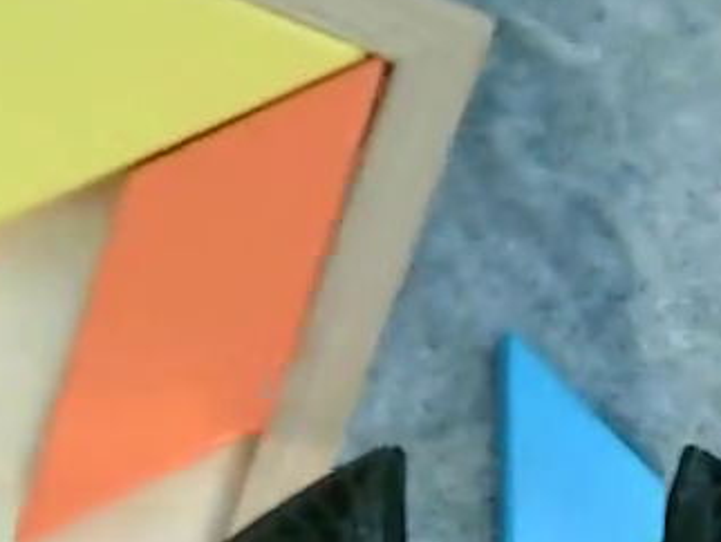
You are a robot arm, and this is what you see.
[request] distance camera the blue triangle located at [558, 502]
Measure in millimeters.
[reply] 136
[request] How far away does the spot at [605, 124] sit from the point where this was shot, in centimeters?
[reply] 13.5
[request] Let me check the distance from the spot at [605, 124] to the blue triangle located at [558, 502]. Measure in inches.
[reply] 2.1
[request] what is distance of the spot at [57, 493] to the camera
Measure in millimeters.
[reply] 128
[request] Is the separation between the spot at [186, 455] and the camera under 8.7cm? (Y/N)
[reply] N
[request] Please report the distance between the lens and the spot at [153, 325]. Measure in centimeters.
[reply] 12.6
